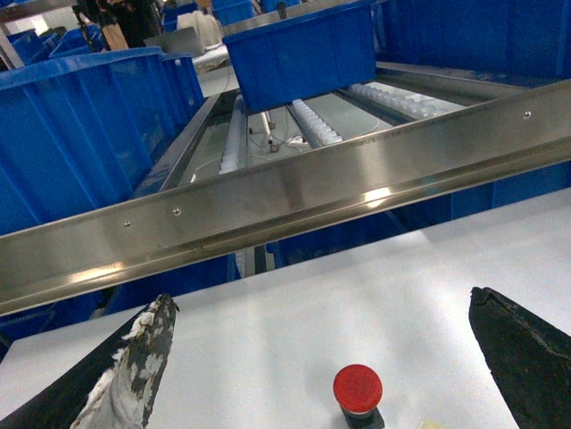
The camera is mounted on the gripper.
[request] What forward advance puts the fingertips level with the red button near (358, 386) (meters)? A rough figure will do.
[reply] Estimated 0.10 m.
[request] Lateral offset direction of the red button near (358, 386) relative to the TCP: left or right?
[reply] Right for the red button near (358, 386).
